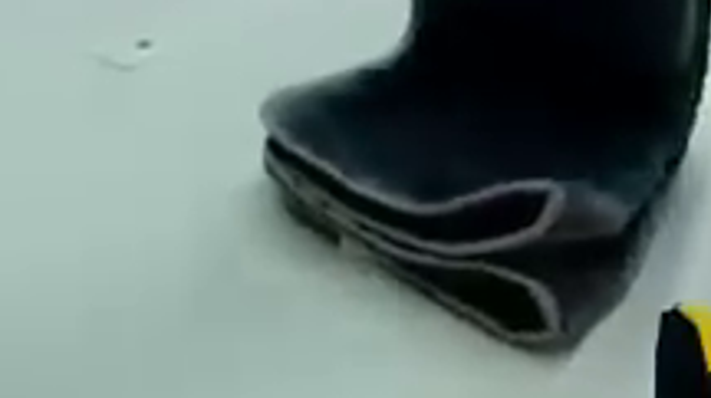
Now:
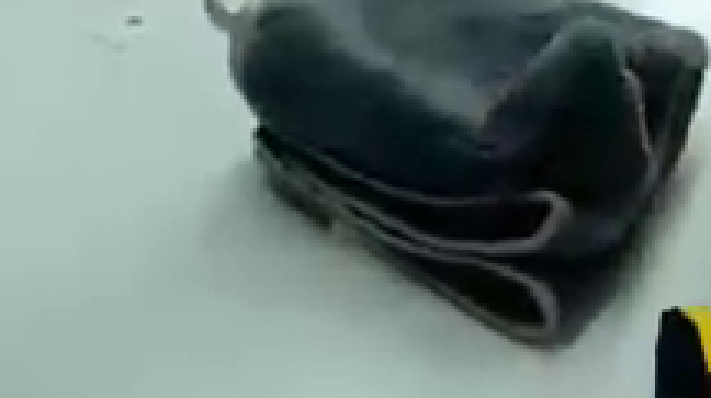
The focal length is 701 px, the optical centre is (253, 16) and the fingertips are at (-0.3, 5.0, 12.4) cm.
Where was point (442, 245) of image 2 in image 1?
[446, 251]
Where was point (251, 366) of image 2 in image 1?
[261, 376]
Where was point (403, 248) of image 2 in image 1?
[409, 259]
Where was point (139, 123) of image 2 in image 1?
[150, 142]
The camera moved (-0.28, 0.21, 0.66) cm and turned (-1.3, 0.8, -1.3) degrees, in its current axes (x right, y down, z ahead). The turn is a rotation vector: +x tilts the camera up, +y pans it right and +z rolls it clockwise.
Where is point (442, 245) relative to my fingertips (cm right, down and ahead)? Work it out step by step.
In image 1: (446, 251)
Lens distortion: large, but it has little effect on this depth
With the camera's turn undone = (446, 251) rotated by (1.3, -0.8, 1.3) degrees = (429, 237)
Parallax in x = 429 − 442 = -13 px
Pixels from centre = 429 − 253 = 176 px
Depth = (focal length × move right − pixels from centre × move ahead) / parallax = (701 × (-0.28) − 176 × 0.66) / (-13) = (-196.28 − 116.16) / (-13) = -312.44 / (-13) = 24.0 cm
Right of the camera ≈ 6.9 cm
Down from the camera ≈ 8.4 cm
From the fingertips = (right, down, depth) − fingertips = (6.9, 8.4, 24.0) − (-0.3, 5.0, 12.4) = (7.2, 3.4, 11.6) cm
Would closing now pinch that exact spot? no
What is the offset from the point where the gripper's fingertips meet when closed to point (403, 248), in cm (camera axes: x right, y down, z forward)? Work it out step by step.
In image 1: (409, 259)
Lens distortion: too large to triangulate
Depth by eye ≈ 24.6 cm
Right of the camera ≈ 5.6 cm
Down from the camera ≈ 8.6 cm
From the fingertips = (right, down, depth) − fingertips = (5.6, 8.6, 24.6) − (-0.3, 5.0, 12.4) = (5.9, 3.6, 12.2) cm
Would closing now pinch that exact spot? no
